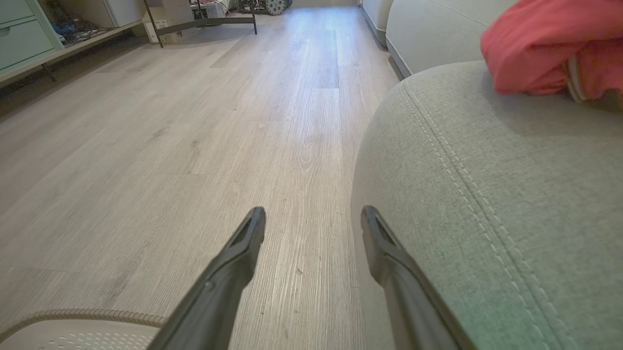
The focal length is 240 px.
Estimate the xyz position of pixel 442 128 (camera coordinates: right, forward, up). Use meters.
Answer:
(0.115, 0.212, 0.042)

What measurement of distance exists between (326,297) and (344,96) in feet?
2.74

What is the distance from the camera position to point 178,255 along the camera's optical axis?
20.15 inches

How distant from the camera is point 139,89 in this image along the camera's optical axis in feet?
3.99

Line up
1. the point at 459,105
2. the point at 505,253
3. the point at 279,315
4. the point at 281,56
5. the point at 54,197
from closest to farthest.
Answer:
the point at 505,253 < the point at 459,105 < the point at 279,315 < the point at 54,197 < the point at 281,56

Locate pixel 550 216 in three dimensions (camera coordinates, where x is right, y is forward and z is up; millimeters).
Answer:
(124, 123, -21)

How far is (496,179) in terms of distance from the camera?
15.2 centimetres

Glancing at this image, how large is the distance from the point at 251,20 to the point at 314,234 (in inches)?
79.46

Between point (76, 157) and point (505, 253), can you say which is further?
point (76, 157)

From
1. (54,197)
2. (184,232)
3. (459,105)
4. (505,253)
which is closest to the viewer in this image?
(505,253)

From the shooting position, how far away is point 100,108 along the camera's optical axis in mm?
1073

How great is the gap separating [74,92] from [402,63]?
1.66m

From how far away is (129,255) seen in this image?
51.5cm

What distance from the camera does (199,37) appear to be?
1976 millimetres

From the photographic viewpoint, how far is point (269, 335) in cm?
40.0

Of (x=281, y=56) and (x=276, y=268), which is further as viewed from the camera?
(x=281, y=56)

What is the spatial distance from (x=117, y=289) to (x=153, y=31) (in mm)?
2019

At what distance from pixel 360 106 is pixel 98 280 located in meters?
0.94

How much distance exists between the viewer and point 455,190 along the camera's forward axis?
16.3 cm

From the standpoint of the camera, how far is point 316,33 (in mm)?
1909

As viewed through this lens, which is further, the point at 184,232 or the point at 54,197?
the point at 54,197

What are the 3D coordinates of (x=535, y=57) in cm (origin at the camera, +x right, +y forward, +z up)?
(13.8, 14.5, 7.3)

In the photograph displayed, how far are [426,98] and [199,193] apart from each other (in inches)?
22.98
